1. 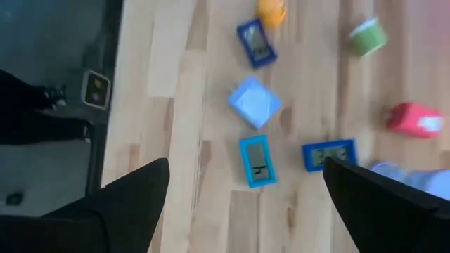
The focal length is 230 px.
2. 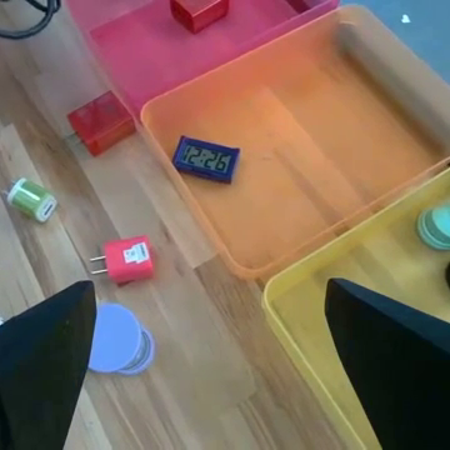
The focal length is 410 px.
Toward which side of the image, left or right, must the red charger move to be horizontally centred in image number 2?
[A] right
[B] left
[A] right
